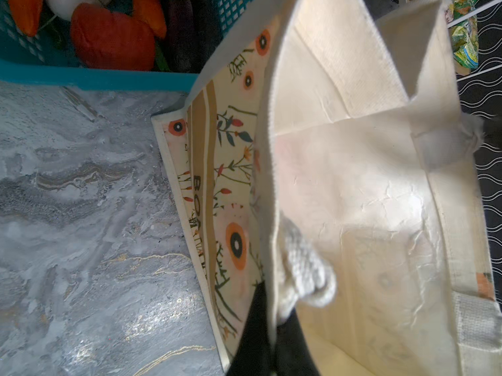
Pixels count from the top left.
Which half of the frame is the worse place to drop a tool that must not touch the canvas tote, right or left?
right
Suppose the image were accidentally flipped left-to-right. On which side of centre would the canvas tote then be, left or right?
left
Suppose the image is mirrored across its horizontal midline. Is the blue basket at <18, 55> then left or right of centre?
left
